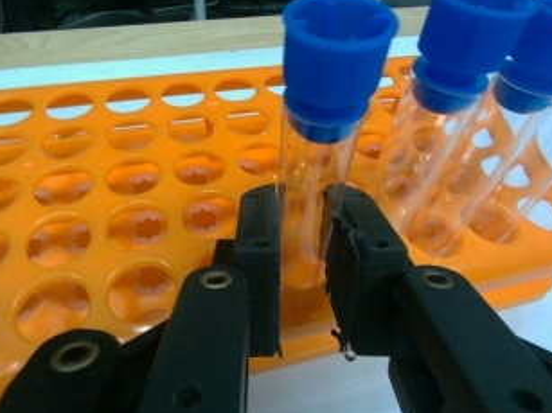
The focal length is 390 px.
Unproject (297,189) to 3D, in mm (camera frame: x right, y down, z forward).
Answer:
(4, -3, 75)

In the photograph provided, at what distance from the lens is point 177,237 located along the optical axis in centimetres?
11.8

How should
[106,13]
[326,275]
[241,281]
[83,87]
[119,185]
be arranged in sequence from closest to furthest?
[241,281]
[326,275]
[119,185]
[83,87]
[106,13]

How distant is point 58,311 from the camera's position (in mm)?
106

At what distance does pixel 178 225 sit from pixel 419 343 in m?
0.080

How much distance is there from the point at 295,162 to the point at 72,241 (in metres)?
0.085

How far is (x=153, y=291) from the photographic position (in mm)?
113

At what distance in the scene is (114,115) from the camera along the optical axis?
0.153 meters

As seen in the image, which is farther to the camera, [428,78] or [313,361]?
[313,361]

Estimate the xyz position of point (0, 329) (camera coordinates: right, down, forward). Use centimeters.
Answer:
(-7.0, 3.1, 9.6)

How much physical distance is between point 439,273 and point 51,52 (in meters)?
0.340

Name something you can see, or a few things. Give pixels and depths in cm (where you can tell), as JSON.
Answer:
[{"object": "orange rack", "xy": [65, 214], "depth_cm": 12.0}, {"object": "clear blue-capped tube", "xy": [317, 171]}]

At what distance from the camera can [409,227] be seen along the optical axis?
0.118 metres

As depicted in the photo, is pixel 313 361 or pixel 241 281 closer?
pixel 241 281

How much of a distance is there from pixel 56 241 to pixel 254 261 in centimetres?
7.7

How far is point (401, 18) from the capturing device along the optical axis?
1.304 ft

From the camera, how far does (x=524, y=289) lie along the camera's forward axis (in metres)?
0.149

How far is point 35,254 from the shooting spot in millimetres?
117
